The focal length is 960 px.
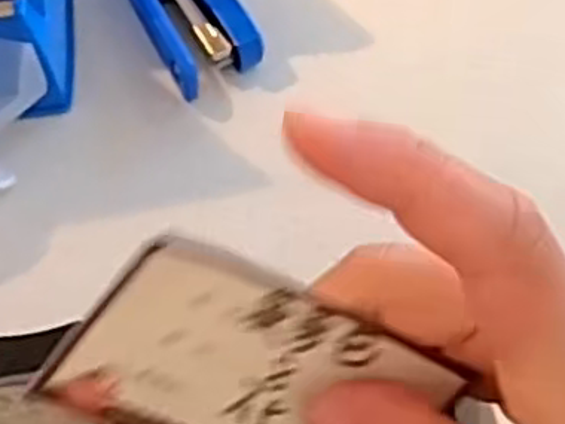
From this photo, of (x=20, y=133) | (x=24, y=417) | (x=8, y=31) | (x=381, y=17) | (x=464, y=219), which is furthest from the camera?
(x=381, y=17)

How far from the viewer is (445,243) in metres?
0.167

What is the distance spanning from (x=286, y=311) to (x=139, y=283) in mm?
33

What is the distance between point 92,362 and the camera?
19.7cm

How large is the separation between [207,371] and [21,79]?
1.087ft

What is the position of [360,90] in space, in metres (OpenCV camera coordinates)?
(0.054, -0.083, 0.651)

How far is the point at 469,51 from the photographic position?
65.5 cm

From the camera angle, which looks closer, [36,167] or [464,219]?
[464,219]

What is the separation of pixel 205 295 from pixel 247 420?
0.038 metres

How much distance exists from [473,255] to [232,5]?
41.3cm

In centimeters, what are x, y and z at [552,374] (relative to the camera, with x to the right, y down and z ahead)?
(5.0, 3.0, 17.8)

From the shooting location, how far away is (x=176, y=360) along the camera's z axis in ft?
0.657

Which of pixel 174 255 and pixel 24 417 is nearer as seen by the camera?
pixel 174 255

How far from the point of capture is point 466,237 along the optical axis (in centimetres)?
16.6

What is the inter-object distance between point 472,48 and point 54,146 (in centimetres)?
29.2

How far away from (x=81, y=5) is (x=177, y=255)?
0.439 metres

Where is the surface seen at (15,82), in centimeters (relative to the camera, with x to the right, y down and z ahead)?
(-13.7, -6.7, 49.5)

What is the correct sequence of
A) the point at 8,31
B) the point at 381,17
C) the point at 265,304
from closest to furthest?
the point at 265,304 < the point at 8,31 < the point at 381,17

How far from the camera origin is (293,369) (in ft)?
0.687

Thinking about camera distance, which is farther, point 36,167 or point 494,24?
point 494,24

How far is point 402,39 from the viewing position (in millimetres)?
653

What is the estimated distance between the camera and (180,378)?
0.204 meters

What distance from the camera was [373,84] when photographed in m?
0.652
